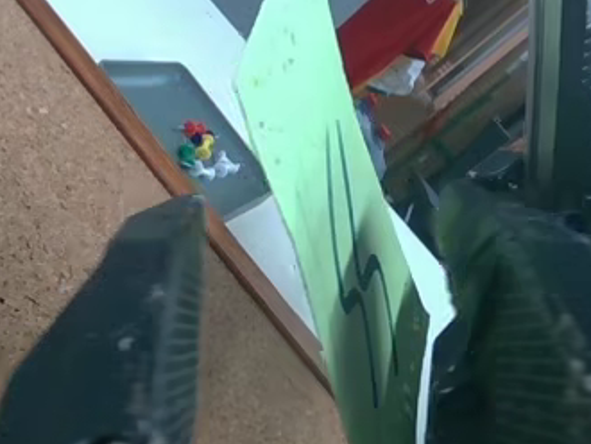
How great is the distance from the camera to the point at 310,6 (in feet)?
0.371

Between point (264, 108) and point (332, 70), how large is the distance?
36 millimetres

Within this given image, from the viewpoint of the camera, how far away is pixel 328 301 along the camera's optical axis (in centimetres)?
10.1

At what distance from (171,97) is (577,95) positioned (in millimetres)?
265

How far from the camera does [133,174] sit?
0.263 m

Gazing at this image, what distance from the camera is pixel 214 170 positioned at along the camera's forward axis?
0.347m

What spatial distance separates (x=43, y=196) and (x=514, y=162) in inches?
5.48

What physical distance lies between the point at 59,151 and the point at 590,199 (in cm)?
16.8

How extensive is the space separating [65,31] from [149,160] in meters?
0.069

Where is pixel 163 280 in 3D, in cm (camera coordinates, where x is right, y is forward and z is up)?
(-1.5, 8.0, -0.7)

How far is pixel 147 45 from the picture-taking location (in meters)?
0.410

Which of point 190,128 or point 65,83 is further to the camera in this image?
point 190,128

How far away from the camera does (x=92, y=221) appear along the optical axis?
225 millimetres

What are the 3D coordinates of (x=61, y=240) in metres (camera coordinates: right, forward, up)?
(-0.069, 0.207, -0.006)

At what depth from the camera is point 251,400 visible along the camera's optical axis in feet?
0.766

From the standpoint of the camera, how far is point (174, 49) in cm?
44.0

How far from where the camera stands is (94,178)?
0.792ft

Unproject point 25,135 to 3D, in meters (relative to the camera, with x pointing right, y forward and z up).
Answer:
(-0.088, 0.225, 0.028)

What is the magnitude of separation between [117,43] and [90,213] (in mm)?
179
